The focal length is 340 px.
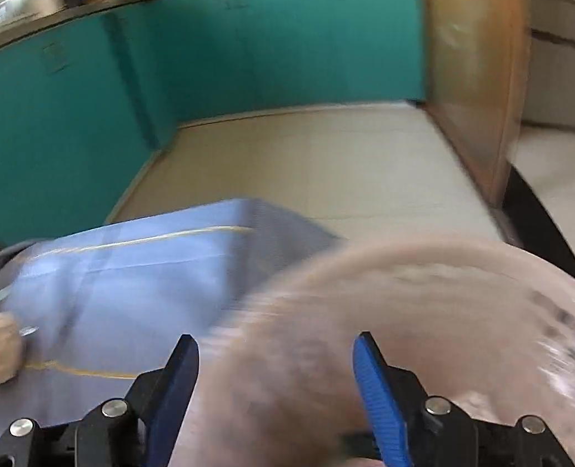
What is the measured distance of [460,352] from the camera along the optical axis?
0.21 m

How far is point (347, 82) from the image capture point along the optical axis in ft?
4.94

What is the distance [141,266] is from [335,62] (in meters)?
1.46

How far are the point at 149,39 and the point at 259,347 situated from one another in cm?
159.9

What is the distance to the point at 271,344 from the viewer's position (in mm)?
183

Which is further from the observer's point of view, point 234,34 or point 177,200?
point 234,34

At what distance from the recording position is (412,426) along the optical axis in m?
0.07

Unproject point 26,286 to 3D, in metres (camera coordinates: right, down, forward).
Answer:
(-0.310, 0.058, 0.317)

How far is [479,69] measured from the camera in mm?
882

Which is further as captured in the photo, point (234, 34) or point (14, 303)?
point (234, 34)

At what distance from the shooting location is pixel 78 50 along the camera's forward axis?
2.822 ft

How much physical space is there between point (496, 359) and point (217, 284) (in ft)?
0.74

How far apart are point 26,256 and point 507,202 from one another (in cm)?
121.4

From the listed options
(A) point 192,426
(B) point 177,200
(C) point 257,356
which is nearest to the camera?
(A) point 192,426

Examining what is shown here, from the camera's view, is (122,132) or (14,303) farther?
(122,132)

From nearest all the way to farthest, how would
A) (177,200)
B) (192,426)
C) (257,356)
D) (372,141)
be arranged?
1. (192,426)
2. (257,356)
3. (177,200)
4. (372,141)

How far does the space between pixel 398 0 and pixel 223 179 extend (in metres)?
1.12

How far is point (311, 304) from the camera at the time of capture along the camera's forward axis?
0.20m

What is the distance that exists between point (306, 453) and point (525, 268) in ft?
0.63

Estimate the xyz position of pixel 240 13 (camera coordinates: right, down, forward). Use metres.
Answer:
(-0.201, -0.999, 1.302)

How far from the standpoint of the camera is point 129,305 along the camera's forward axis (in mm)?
270

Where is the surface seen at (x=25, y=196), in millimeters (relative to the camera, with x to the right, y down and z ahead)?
(-683, -110, 701)

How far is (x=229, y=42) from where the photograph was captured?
1396 mm
